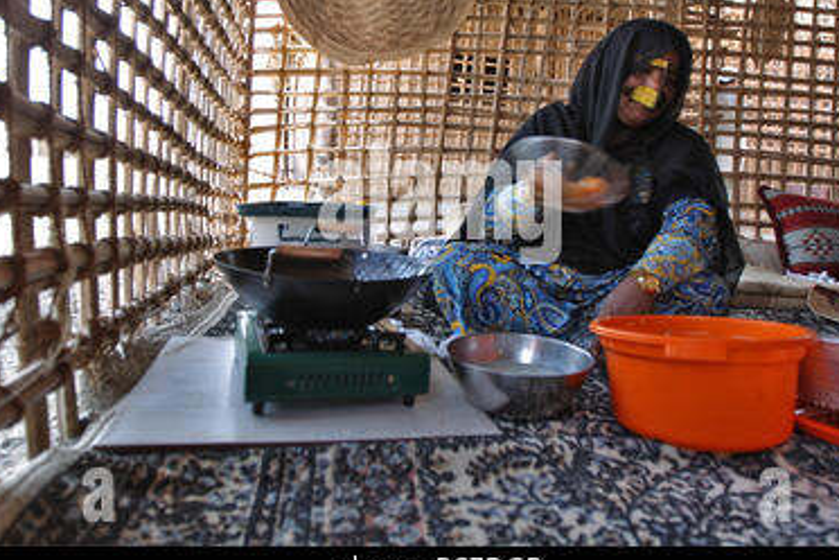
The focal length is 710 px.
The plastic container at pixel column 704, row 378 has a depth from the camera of 1.16m.
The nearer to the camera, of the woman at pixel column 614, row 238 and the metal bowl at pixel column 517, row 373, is the metal bowl.
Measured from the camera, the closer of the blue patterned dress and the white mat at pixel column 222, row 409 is the white mat.
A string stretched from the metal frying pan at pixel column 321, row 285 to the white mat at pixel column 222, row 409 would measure 0.29m.
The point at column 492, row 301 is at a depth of 1.89m.
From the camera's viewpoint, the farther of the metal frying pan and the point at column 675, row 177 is the point at column 675, row 177.
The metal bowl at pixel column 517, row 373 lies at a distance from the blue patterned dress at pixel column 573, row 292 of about 0.66m.
